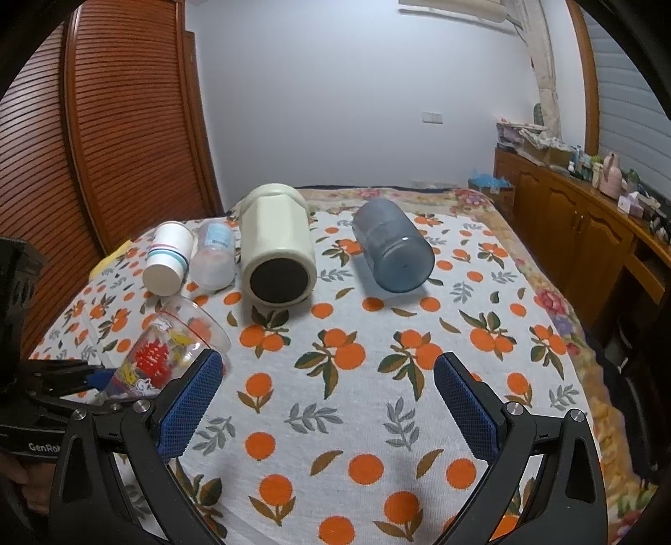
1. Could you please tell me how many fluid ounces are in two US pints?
Two US pints are equal to 32 US fluid ounces.
2. What depth would a depth sensor at the camera report for the large cream cup @ (277, 247)?
8.3 inches
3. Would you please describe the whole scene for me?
Several cups and containers lie on a white cloth printed with oranges and leaves, spread over what looks like a bed. A slatted wooden wardrobe stands on the left, and a wooden cabinet with assorted items on top runs along the right. A black gripper with blue pads reaches in from the bottom of the view.
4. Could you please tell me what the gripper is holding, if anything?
Nothing; its jaws are open.
5. The white striped cup @ (168, 260) from the blue-grey cup @ (390, 252), distance?
9.6 inches
6. Depth to the white striped cup @ (168, 260), please.
10.2 inches
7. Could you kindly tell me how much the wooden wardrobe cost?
I can't tell from the photo.
